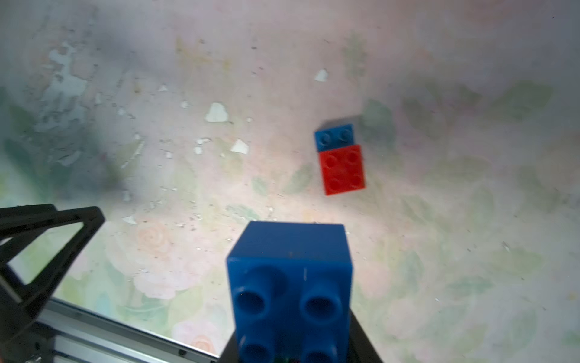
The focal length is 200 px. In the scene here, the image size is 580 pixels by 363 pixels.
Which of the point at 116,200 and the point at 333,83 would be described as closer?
the point at 333,83

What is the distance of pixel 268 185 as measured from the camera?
20.1cm

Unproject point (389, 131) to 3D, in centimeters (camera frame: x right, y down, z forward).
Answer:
(8.9, -4.7, 18.5)

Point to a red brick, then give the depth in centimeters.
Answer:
(343,170), 15.4 centimeters

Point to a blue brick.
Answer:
(290, 276)

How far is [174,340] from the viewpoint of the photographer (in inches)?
9.46

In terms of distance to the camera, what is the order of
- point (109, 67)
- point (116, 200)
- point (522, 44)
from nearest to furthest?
1. point (522, 44)
2. point (109, 67)
3. point (116, 200)

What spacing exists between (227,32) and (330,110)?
112 millimetres

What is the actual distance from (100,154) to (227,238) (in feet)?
0.502

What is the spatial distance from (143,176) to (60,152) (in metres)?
0.091

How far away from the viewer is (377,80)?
17.9 centimetres

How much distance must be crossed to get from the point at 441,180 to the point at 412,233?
0.053 metres

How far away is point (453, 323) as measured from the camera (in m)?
0.212

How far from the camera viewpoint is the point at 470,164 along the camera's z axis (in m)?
0.185

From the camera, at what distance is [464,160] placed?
0.606 feet

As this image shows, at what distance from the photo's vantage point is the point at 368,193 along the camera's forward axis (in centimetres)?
19.5

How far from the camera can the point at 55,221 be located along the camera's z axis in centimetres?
14.0

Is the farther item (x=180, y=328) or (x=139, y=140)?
(x=180, y=328)

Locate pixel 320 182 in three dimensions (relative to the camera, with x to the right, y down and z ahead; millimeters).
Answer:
(28, -3, 197)
